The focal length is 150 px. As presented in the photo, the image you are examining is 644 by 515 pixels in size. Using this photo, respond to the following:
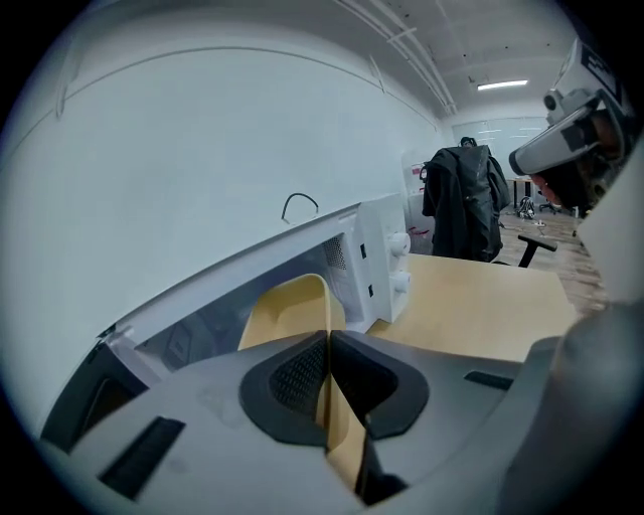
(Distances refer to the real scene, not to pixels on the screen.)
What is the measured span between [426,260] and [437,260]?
0.120ft

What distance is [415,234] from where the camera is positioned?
4.720 ft

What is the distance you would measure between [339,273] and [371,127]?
143.0cm

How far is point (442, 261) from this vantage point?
41.9 cm

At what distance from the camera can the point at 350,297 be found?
263 millimetres

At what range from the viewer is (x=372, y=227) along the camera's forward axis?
0.212 metres

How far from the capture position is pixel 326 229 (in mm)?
186

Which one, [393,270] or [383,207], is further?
[393,270]

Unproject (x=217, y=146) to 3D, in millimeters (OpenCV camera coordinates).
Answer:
(-437, -458, 468)

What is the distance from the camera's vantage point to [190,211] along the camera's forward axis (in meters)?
0.454

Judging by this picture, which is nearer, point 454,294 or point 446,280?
point 454,294

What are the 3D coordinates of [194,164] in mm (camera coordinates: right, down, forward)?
(-503, -361, 430)

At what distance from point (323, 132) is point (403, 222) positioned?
882 millimetres

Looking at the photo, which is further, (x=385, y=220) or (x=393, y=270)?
(x=393, y=270)

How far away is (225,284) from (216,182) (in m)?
0.596

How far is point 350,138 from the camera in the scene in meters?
0.903

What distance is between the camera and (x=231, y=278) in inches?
5.07

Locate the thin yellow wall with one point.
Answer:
[287,313]
